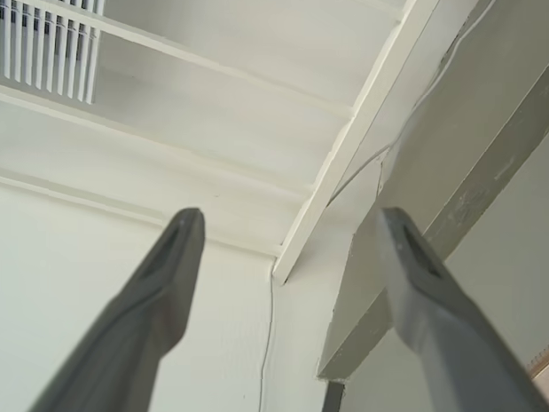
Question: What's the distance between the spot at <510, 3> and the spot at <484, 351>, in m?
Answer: 0.851 meters

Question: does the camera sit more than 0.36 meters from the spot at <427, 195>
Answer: yes

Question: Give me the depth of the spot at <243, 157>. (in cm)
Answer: 107.2 centimeters

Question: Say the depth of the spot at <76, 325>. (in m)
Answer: 0.939 meters

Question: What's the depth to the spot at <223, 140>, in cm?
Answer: 106.4 centimeters

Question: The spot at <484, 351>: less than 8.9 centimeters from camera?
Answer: yes

